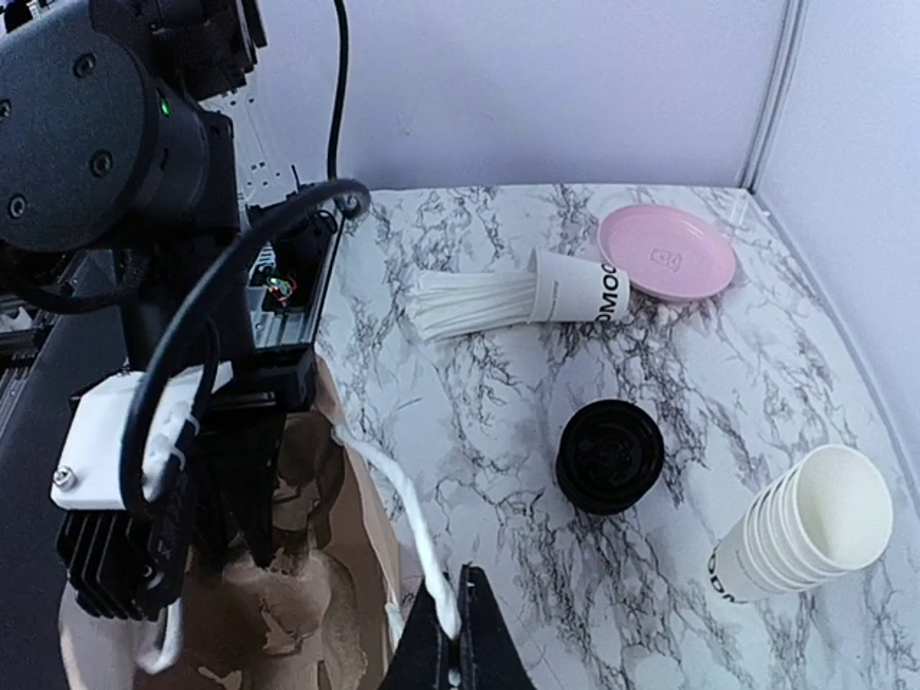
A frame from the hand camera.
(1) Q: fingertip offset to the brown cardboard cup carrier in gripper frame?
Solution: 7.3 centimetres to the left, 12.4 centimetres down, 6.3 centimetres forward
